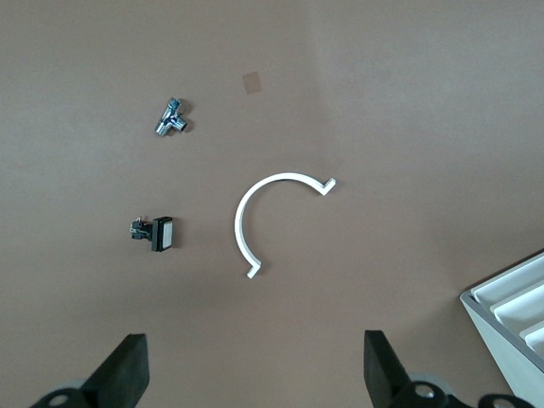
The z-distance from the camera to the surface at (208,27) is 544 mm.
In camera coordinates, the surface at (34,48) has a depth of 567 mm.
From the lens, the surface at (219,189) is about 576 mm away.
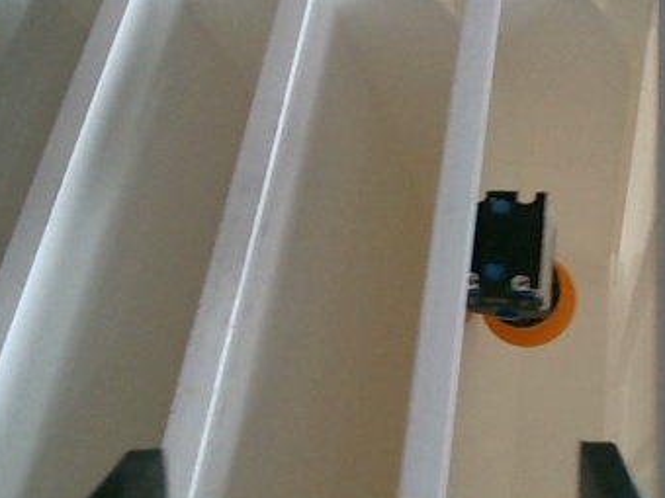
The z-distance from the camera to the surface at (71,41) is 331 mm.
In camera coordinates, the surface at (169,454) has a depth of 215 mm.
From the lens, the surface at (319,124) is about 268 mm away.
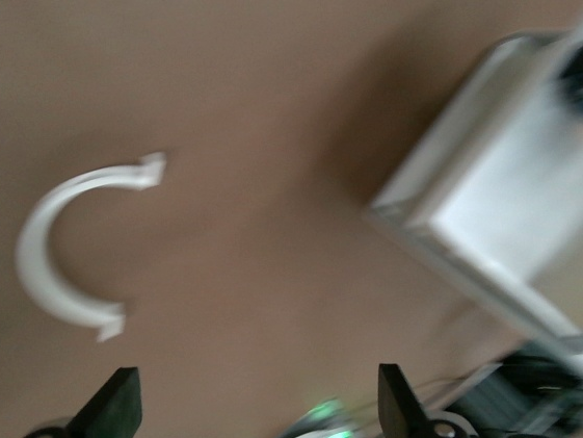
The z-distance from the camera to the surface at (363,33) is 431 mm.
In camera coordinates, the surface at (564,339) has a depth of 302 mm.
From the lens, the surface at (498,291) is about 368 mm away.
